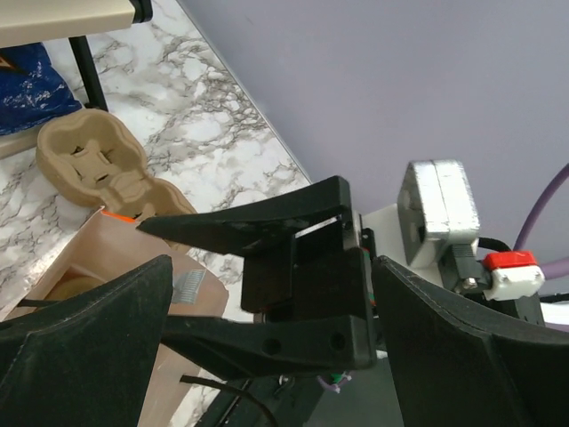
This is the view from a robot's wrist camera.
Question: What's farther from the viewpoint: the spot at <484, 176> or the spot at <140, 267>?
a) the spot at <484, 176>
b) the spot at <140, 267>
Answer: a)

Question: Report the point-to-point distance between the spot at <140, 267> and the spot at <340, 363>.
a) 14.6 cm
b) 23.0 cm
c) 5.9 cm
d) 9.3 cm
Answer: d)

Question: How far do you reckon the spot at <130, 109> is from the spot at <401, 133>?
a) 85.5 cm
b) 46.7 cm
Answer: b)

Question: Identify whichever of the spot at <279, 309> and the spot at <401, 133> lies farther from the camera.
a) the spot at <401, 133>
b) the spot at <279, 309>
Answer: a)

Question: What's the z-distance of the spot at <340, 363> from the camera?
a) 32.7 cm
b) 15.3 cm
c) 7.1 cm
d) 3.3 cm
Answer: b)

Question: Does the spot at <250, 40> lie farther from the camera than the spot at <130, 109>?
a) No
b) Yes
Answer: b)

